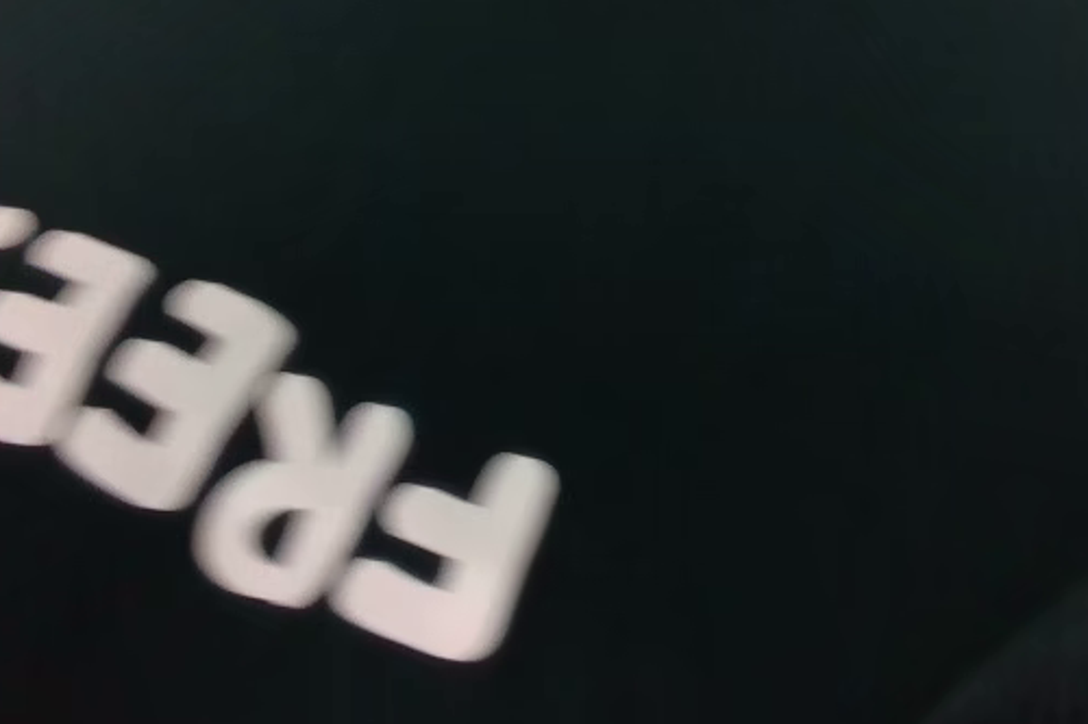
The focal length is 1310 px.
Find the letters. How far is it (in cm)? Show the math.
Pixel: (214, 425)
Edge pixels: (166, 510), (278, 313)
Apparent size = √((278 - 166)² + (510 - 313)²) = 227 px
True size ≈ 5.1 cm
Distance = focal length × true size / apparent size = 1310 × 5.1 / 227 = 29.4 cm
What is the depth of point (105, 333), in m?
0.320
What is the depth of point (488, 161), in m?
0.334
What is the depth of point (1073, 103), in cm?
32.2
